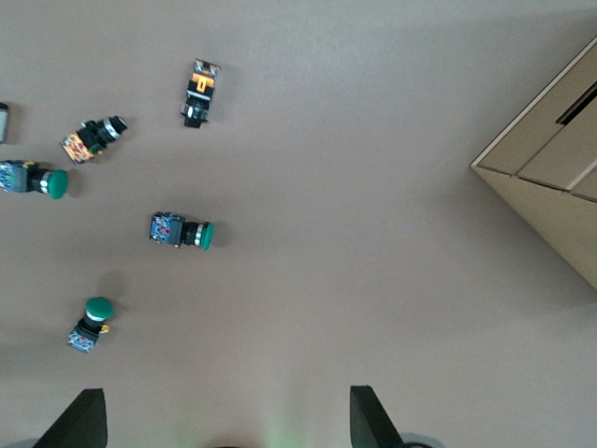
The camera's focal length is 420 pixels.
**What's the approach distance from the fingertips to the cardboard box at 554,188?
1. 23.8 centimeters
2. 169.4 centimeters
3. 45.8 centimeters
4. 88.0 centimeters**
1.

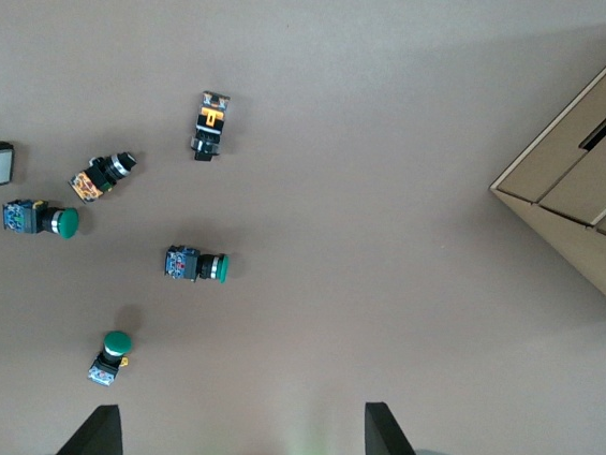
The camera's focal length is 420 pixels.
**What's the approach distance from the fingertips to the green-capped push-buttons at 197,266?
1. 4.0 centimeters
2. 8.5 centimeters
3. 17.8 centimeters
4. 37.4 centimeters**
4.

